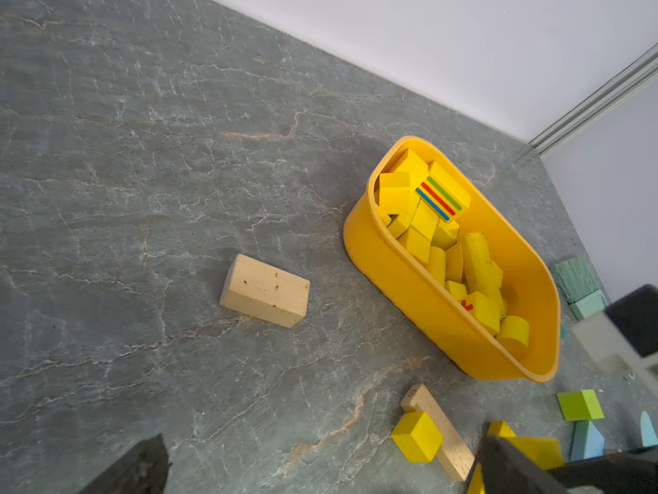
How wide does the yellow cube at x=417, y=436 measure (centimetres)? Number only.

3.4

